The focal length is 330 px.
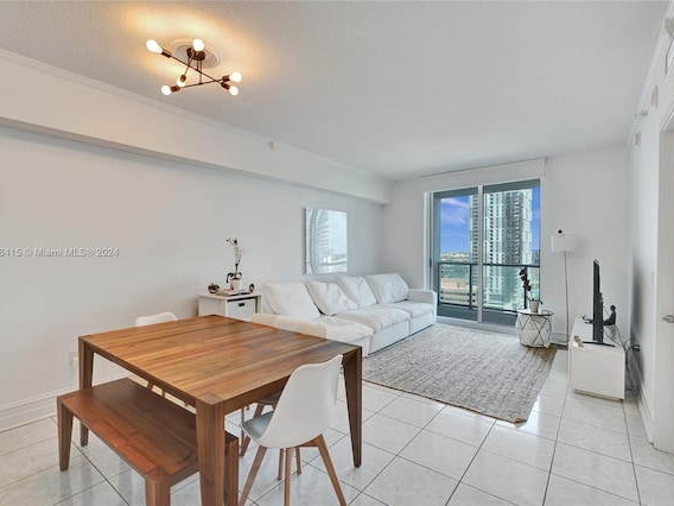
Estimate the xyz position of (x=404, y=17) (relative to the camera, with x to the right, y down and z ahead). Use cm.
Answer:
(38, -133, 185)

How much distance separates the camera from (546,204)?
4669 millimetres

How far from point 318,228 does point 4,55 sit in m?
3.49

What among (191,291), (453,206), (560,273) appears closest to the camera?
(191,291)

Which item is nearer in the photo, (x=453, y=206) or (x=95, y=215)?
(x=95, y=215)

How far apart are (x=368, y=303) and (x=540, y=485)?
11.1ft

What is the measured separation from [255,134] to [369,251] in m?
3.10

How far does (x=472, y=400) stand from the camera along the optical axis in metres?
2.82

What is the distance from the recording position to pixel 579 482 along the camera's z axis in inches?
71.6

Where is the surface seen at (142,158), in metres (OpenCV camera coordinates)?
(-1.84, -0.90, 3.21)

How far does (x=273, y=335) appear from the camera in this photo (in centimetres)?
220

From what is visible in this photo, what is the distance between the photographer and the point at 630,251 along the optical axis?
3765 mm

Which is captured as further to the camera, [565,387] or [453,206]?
[453,206]

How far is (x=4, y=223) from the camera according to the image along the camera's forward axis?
250 cm

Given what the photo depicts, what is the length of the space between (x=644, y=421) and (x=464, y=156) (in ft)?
11.2

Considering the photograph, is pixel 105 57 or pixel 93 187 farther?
pixel 93 187

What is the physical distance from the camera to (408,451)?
7.03 feet

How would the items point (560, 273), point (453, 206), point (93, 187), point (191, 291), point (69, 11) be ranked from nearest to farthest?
point (69, 11) → point (93, 187) → point (191, 291) → point (560, 273) → point (453, 206)

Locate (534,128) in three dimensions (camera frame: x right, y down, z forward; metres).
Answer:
(2.14, -1.34, 3.51)

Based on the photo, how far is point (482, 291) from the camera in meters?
5.37

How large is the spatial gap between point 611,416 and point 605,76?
262 cm

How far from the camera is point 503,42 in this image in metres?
2.05

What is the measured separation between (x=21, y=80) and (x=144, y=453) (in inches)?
104
